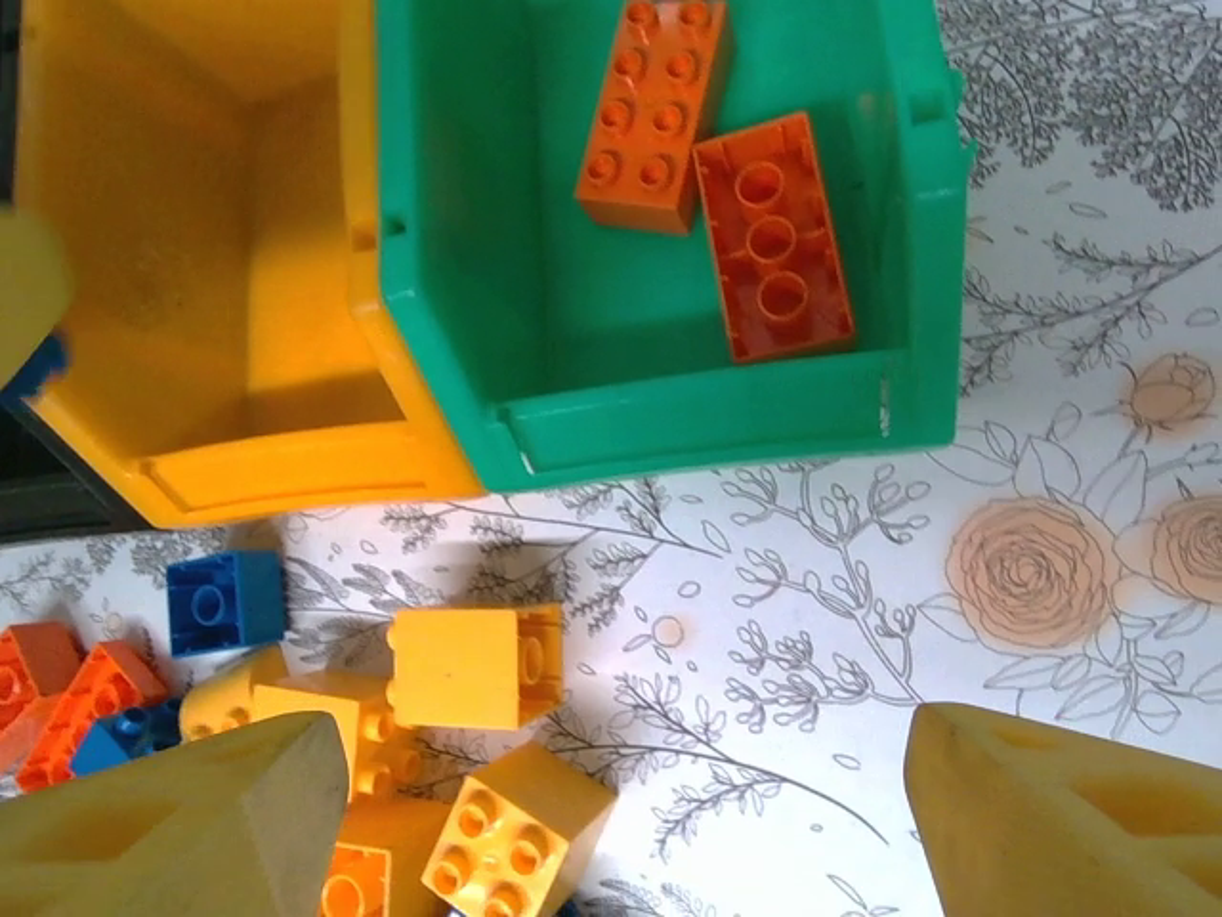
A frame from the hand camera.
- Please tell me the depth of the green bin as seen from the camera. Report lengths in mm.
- Estimated at 184 millimeters.
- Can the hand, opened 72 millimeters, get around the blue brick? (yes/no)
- yes
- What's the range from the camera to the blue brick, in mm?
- Roughly 244 millimeters.
